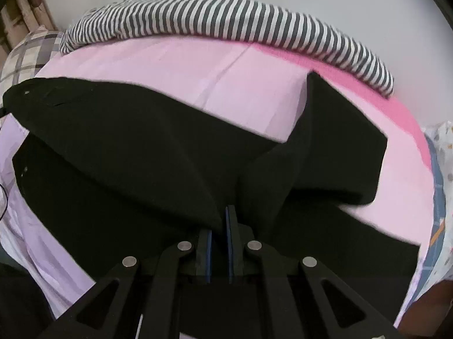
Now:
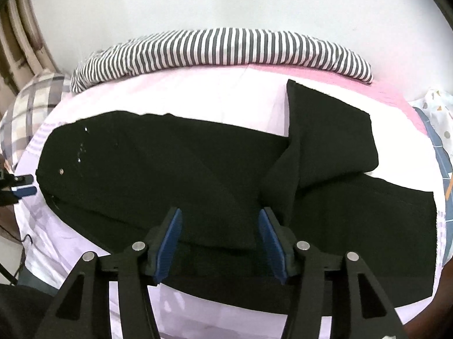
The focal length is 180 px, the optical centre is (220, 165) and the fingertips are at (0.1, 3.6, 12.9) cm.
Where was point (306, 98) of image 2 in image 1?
[324, 98]
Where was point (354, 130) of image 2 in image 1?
[365, 150]
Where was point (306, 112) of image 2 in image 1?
[319, 114]
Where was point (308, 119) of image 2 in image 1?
[319, 124]
